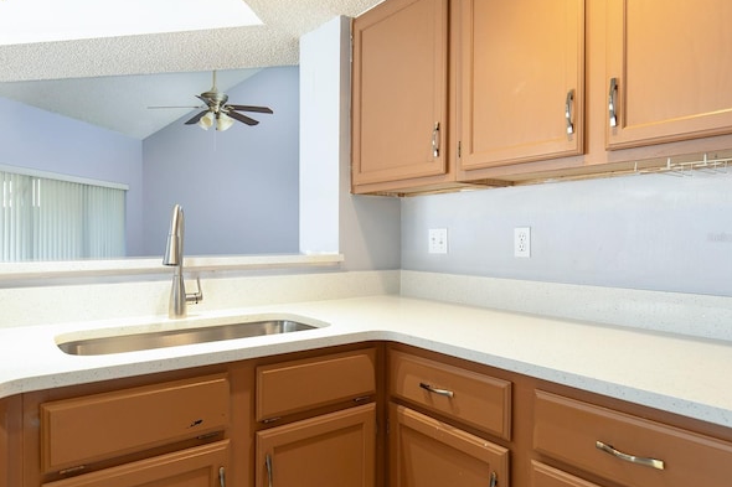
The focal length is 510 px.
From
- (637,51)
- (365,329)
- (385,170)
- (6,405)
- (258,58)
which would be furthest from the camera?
(258,58)

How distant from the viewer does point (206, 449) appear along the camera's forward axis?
1208 millimetres

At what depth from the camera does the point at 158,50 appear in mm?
2294

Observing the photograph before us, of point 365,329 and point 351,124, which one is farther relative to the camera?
point 351,124

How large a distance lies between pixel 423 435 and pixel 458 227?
89 cm

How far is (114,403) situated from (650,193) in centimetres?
148

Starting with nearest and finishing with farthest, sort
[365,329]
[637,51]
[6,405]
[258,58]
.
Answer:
[6,405]
[637,51]
[365,329]
[258,58]

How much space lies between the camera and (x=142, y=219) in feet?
23.3

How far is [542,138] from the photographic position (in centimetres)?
141

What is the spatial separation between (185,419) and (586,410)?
867 mm

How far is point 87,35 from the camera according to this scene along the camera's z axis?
7.02ft

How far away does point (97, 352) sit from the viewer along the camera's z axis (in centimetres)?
151

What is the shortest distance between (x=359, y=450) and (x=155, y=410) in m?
0.59

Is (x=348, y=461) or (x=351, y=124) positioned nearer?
(x=348, y=461)

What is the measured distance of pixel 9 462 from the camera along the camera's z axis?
3.22 feet

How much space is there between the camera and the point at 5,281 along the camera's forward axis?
1.49 metres

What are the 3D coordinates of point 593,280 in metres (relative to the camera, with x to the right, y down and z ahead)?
(0.71, 0.12, 1.60)

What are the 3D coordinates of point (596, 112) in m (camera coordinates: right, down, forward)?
(0.58, -0.33, 1.30)

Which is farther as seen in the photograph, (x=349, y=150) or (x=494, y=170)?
(x=349, y=150)

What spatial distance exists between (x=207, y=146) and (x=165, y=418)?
597cm

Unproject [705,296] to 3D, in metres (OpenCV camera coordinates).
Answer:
(0.88, 0.14, 1.34)

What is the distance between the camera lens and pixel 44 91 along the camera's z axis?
4.99m

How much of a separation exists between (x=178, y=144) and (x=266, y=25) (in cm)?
531
